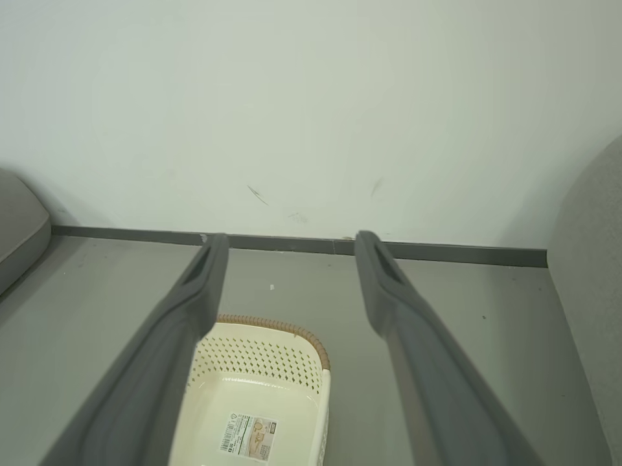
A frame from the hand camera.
1. At which pixel can you see the basket, and how far away, in centimeters?
x=260, y=363, 51 cm
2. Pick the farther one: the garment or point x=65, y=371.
Not in frame
